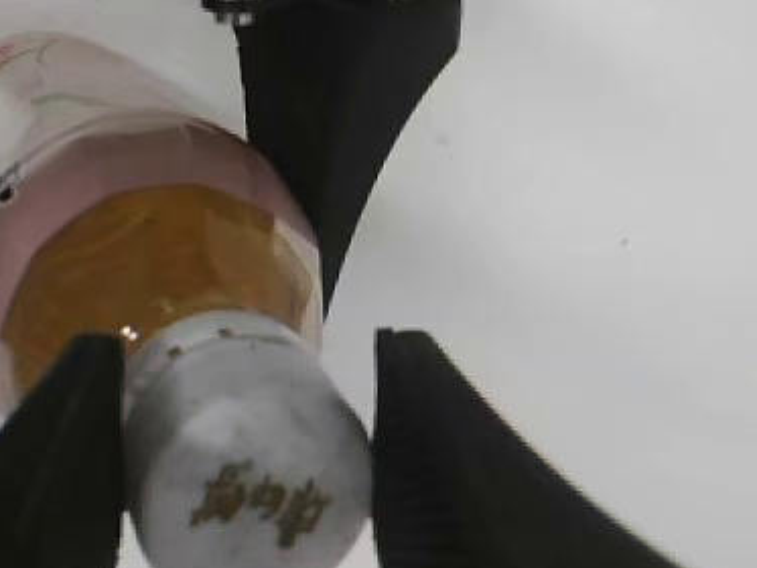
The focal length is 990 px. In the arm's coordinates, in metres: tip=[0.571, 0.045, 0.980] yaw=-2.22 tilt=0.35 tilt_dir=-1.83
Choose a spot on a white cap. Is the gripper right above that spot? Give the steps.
White cap: at (248, 493)
Going straight down, the gripper lands at: (252, 412)
Error right in the picture: about -0.004 m
Error up in the picture: about -0.004 m
Picture right, in the arm's axes = (cos(yaw), sin(yaw)) = (cos(-2.22), sin(-2.22)) = (-0.605, -0.797)
Picture up, in the arm's axes = (-sin(yaw), cos(yaw)) = (0.797, -0.605)
Move = error right * picture right + error up * picture up = -0.004 * (-0.605, -0.797) + (-0.004) * (0.797, -0.605) = (-0.001, 0.006) m
Target = tip + move = (0.571, 0.045) + (-0.001, 0.006) = (0.570, 0.051) m
Distance to move = sqrt((-0.001)^2 + 0.006^2) = 0.006 m
Lined up (within 0.02 m)? 0.006 < 0.02, so yes
